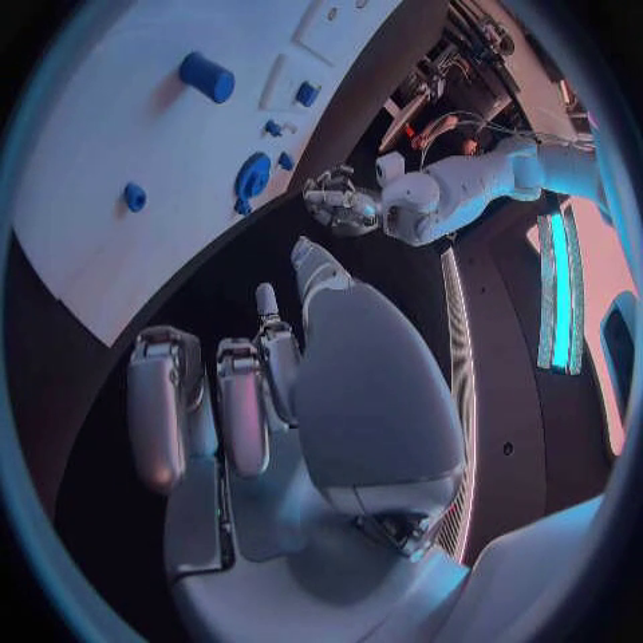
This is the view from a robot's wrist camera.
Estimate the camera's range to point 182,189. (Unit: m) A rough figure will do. Its depth is about 0.12 m.
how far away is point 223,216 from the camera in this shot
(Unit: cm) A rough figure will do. The camera is 22 cm from point 223,216.
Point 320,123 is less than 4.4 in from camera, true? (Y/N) N
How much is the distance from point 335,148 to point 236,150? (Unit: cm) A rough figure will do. Best guess: 39 cm.
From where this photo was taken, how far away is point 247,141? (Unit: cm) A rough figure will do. It's about 16 cm away.
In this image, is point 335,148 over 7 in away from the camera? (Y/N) Y
